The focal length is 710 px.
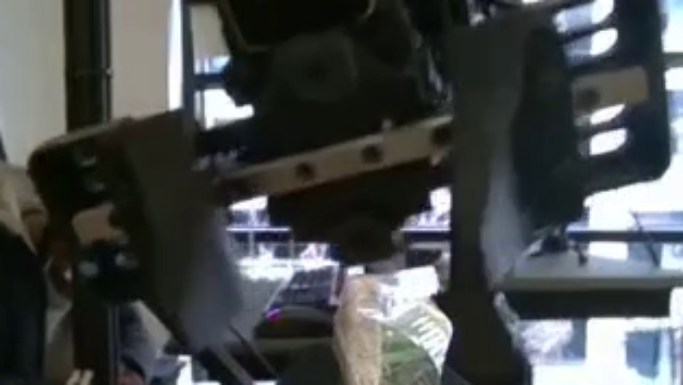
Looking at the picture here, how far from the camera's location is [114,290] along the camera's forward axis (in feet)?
0.718

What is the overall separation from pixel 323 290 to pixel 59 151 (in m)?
1.005

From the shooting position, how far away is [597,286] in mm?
1022

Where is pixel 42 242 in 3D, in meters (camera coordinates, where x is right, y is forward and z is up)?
(-0.552, 1.263, -0.092)

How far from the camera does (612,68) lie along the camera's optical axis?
19.3 centimetres

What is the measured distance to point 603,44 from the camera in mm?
198

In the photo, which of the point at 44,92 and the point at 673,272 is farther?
the point at 44,92

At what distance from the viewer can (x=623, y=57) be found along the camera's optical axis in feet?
0.644

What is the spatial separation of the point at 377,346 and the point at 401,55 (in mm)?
131

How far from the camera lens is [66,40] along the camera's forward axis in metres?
0.626

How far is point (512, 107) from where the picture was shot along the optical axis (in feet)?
0.523

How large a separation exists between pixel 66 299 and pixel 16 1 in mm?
2174

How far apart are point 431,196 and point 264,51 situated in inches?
2.62

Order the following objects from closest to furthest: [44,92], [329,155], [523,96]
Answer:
[523,96], [329,155], [44,92]

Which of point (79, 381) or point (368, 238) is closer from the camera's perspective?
point (368, 238)

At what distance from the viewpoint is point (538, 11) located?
18.0cm

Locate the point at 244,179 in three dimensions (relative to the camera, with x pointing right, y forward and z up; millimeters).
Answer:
(-28, 205, 4)

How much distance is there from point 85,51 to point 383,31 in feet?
1.583

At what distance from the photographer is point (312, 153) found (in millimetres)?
204

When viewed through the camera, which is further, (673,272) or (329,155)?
(673,272)

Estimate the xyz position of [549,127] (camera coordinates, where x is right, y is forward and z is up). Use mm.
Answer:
(53, 184, 16)

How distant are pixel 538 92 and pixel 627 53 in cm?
3.4

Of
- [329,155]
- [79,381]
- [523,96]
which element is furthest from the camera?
[79,381]
